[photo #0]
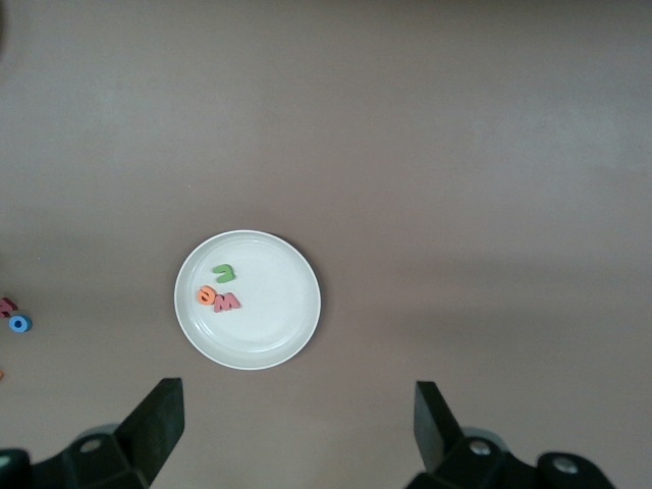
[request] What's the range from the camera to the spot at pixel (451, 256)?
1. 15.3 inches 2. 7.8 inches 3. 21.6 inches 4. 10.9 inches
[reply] 3.
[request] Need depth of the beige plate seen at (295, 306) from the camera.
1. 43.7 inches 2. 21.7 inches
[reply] 2.
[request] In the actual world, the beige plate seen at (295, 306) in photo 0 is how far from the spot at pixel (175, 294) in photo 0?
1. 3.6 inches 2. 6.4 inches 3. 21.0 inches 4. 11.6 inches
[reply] 2.
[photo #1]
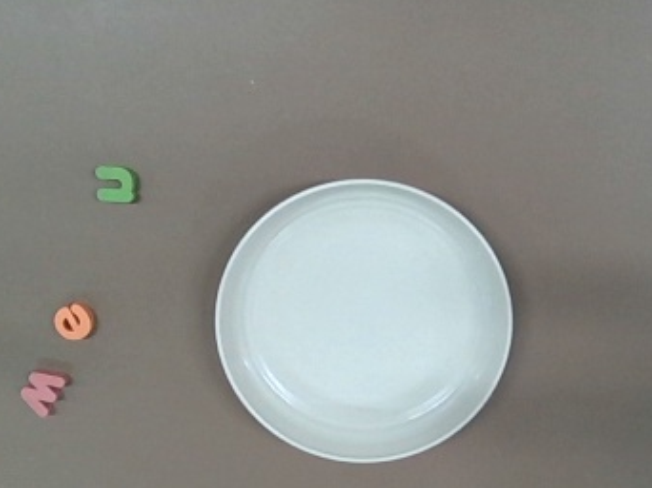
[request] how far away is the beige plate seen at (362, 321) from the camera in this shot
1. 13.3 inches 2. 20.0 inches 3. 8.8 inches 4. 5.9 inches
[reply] 2.
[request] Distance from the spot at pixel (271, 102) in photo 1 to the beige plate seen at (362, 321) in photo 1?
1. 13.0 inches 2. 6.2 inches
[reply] 2.
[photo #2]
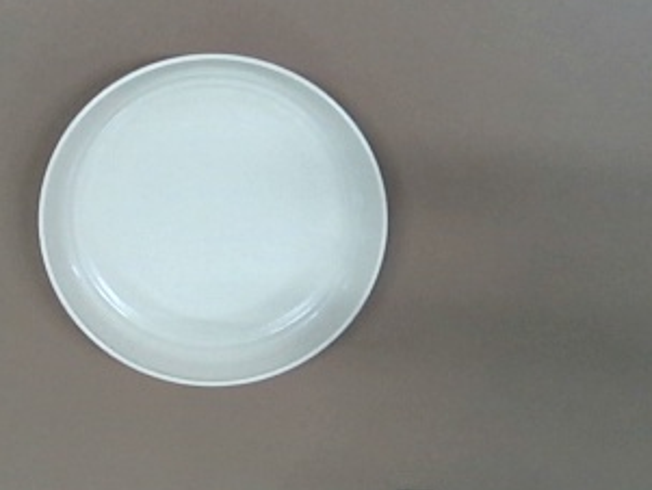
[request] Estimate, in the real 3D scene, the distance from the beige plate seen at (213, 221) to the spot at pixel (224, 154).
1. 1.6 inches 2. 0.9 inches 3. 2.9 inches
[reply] 1.
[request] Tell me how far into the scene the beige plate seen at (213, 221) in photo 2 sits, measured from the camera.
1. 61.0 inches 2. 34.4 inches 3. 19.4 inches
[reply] 3.
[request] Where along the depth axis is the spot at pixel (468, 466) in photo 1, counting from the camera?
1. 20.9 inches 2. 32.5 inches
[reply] 1.
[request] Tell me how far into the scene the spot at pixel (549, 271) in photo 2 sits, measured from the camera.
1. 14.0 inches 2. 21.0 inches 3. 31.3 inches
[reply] 2.
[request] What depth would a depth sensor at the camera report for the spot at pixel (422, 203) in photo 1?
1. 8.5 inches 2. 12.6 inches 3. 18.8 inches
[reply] 3.
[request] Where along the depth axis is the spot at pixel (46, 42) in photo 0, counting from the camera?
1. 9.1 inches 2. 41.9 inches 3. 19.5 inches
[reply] 3.
